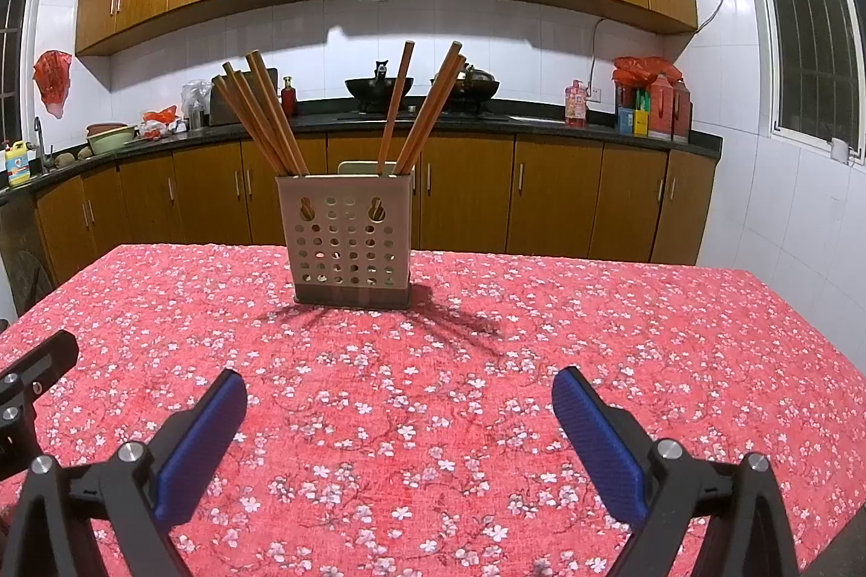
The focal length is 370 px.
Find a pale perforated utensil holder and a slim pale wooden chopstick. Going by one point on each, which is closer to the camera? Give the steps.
Pale perforated utensil holder: pixel (346, 223), depth: about 36.2 cm
Slim pale wooden chopstick: pixel (275, 114), depth: about 31.1 cm
Depths: 31.1 < 36.2
Closer: slim pale wooden chopstick
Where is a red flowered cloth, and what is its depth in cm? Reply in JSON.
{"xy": [400, 499], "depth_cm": 19.7}
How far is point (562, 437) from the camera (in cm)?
23.3
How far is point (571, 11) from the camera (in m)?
1.58
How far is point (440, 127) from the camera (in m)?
1.39
